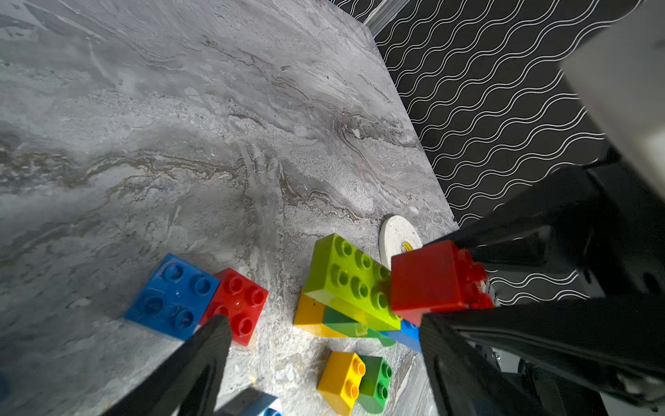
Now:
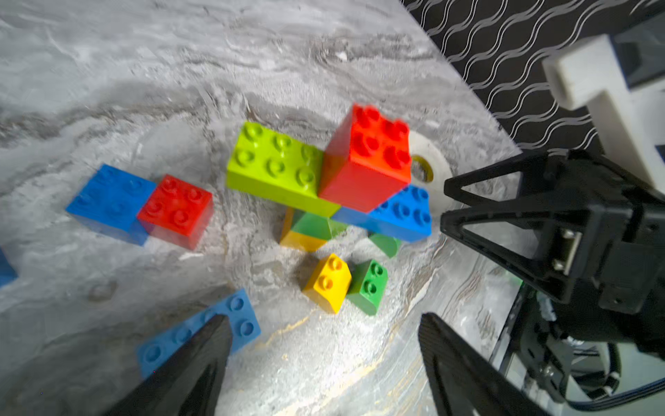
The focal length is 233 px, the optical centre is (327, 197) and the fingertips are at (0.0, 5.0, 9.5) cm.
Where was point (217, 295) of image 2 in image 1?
[241, 401]
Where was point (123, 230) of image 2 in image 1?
[176, 337]
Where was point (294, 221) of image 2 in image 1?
[324, 316]
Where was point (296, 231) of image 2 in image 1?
[324, 325]
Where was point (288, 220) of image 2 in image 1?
[315, 311]
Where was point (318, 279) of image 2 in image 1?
[344, 384]
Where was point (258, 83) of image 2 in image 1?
[292, 149]
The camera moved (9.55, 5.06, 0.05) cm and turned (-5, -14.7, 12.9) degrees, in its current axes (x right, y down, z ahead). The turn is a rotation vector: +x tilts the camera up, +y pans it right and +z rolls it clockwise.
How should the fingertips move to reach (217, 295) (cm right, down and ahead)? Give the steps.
In image 1: (241, 401)
Lens distortion: small
Corrected for the turn = (241, 401) rotated by (5, 14.7, -12.9) degrees = (347, 368)
Parallax in x = 347 - 217 = 130 px
Pixels from centre = 347 - 327 = 20 px
Depth = (focal length * move right - pixels from centre * move ahead) / parallax = (233 * 9.55 - 20 * 0.05) / 130 = (2225.15 - 1) / 130 = 2224.15 / 130 = 17.1 cm
Right of the camera ~ -8.1 cm
Down from the camera ~ 6.8 cm
Offset = (right, down, depth) - fingertips = (-8.1, 6.8, 17.1) - (0.0, 5.0, 9.5) = (-8.1, 1.8, 7.6) cm
Between the fingers? no
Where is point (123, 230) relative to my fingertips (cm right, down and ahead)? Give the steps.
In image 1: (176, 337)
Lens distortion: small
Corrected for the turn = (176, 337) rotated by (5, 14.7, -12.9) degrees = (281, 318)
Parallax in x = 281 - 123 = 158 px
Pixels from centre = 281 - 327 = -46 px
Depth = (focal length * move right - pixels from centre * move ahead) / parallax = (233 * 9.55 - (-46) * 0.05) / 158 = (2225.15 - (-2.3)) / 158 = 2227.45 / 158 = 14.1 cm
Right of the camera = (x - centre x) * depth / focal length = (123 - 327) * 14.1 / 233 = -12.3 cm
Down from the camera = (y - centre y) * depth / focal length = (230 - 197) * 14.1 / 233 = 2.0 cm
Offset = (right, down, depth) - fingertips = (-12.3, 2.0, 14.1) - (0.0, 5.0, 9.5) = (-12.3, -3.0, 4.6) cm
Between the fingers? no
